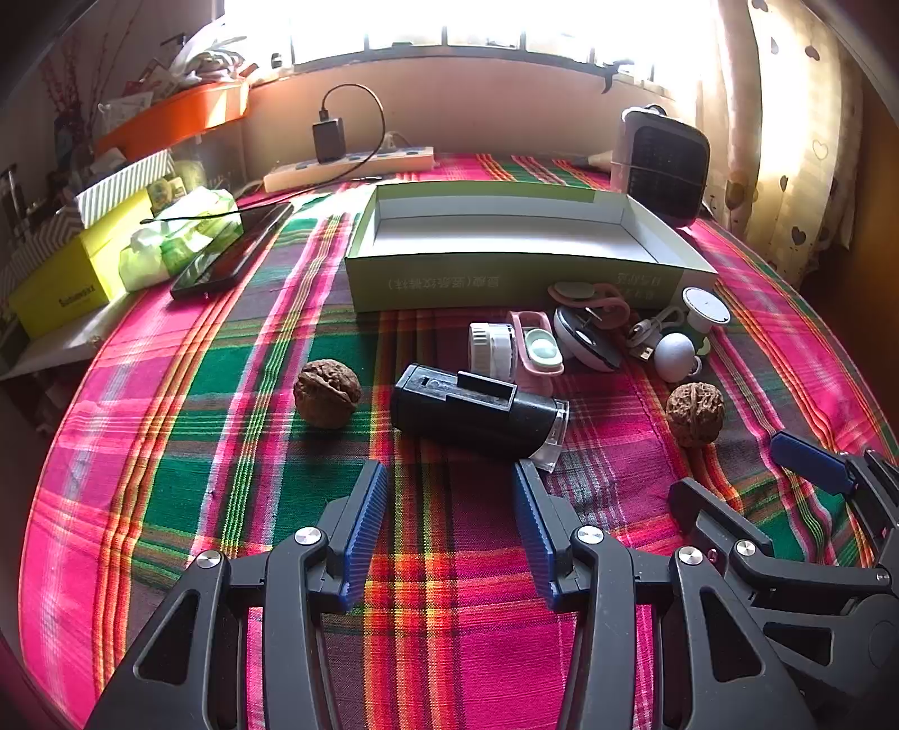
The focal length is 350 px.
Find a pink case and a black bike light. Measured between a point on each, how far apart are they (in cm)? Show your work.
Pink case: at (537, 351), depth ≈ 14.1 cm
Black bike light: at (478, 413), depth ≈ 12.1 cm
Offset in the image plane ≈ 3.5 cm
Depth offset = 14.1 − 12.1 = 2.0 cm
Straight-line distance = √(offset in the image plane² + depth offset²) = √(3.5² + 2.0²) = 4.0 cm
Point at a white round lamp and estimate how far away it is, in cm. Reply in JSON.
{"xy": [492, 351], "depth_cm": 14.1}
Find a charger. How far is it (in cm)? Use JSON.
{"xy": [328, 140], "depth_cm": 38.7}
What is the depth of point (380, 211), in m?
0.277
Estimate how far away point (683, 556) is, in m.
0.062
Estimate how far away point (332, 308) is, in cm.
19.5
